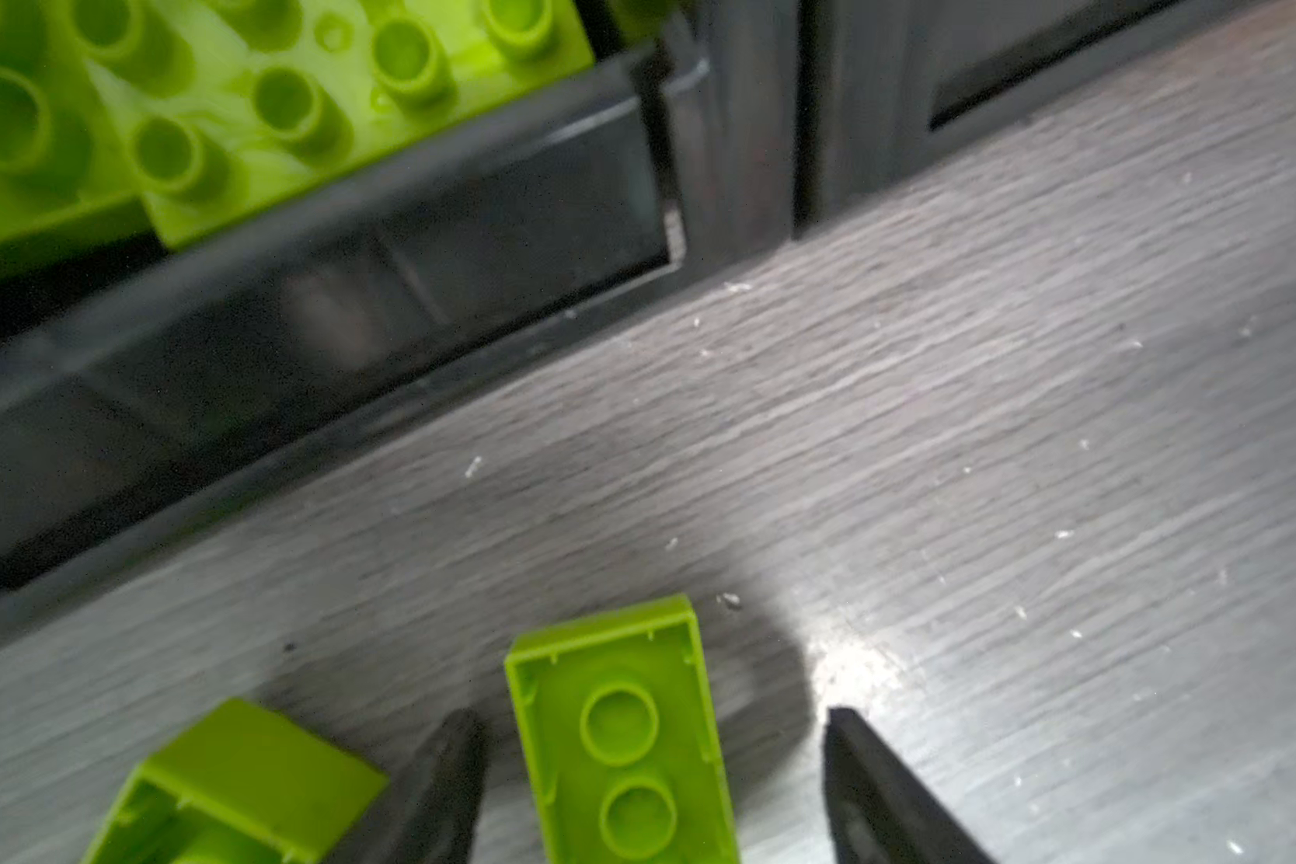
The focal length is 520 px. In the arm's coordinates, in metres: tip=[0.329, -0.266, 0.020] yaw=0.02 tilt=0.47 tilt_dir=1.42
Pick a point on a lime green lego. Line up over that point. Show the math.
Lime green lego: at (626, 759)
Where the gripper would land: (643, 742)
Gap right in the picture ≈ -0.004 m
Gap up in the picture ≈ 0.004 m
Picture right, in the arm's axes = (cos(yaw), sin(yaw)) = (cos(0.02), sin(0.02)) = (1.000, 0.020)
Picture up, in the arm's axes = (-sin(yaw), cos(yaw)) = (-0.020, 1.000)
Move = gap right · picture right + gap up · picture up = -0.004 · (1.000, 0.020) + 0.004 · (-0.020, 1.000) = (-0.004, 0.004) m
Goal = tip + move = (0.329, -0.266) + (-0.004, 0.004) = (0.325, -0.262) m
Length of the move = √((-0.004)² + 0.004²) = 0.006 m
Lined up before the move (within 0.02 m)? 0.006 < 0.02, so yes
